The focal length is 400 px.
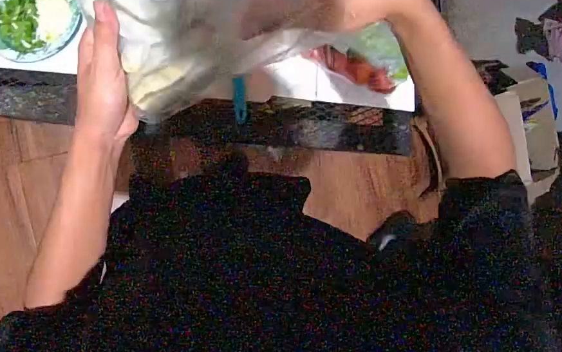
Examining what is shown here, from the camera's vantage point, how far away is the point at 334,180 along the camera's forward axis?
1.657 meters

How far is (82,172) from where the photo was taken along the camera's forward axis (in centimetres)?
33.2

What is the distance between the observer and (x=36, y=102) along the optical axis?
0.674 metres

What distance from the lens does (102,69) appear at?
0.293 metres

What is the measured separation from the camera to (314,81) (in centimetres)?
82.5

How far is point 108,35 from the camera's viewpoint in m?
0.279

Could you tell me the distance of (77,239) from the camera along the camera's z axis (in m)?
0.356
